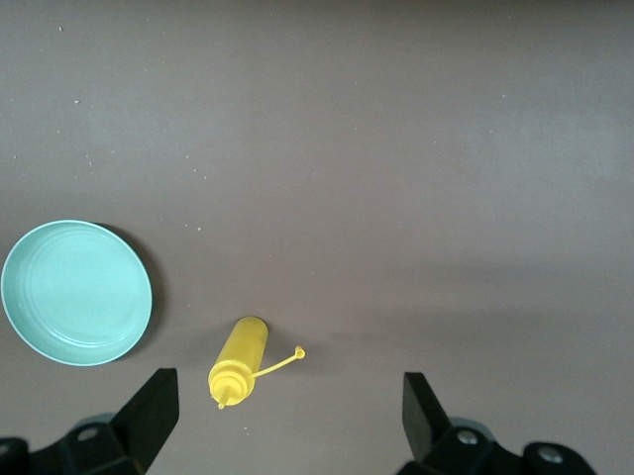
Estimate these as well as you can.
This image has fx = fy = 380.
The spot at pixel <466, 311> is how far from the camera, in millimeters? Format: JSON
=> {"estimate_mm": 523}
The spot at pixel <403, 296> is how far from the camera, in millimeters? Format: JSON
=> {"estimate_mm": 520}
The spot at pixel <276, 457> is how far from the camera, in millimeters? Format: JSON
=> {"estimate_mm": 561}
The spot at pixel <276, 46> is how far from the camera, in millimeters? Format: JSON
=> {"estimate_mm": 477}
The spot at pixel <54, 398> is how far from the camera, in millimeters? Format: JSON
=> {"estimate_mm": 552}
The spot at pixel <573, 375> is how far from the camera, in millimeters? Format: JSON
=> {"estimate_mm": 536}
